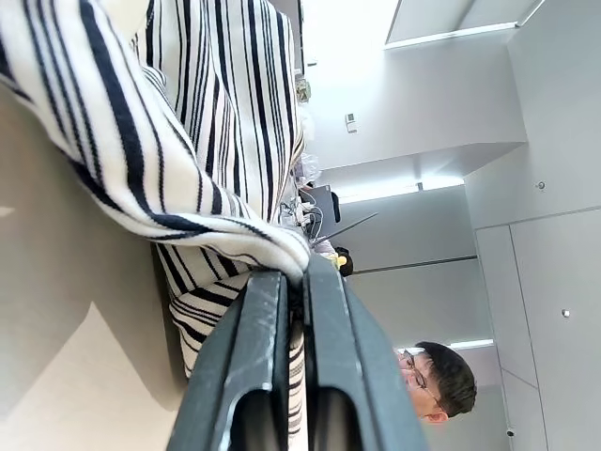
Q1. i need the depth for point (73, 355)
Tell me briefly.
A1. About 8.9 cm.

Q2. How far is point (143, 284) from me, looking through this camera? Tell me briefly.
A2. It's about 12.1 cm away.

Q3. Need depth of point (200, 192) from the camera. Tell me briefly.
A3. The depth is 8.3 cm.

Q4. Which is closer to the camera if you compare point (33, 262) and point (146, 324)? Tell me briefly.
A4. The nearer one is point (33, 262).

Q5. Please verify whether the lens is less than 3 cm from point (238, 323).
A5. no

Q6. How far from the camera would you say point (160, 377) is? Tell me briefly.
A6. Estimated at 13.0 cm.

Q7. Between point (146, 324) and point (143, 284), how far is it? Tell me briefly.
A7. I get 1.8 cm.

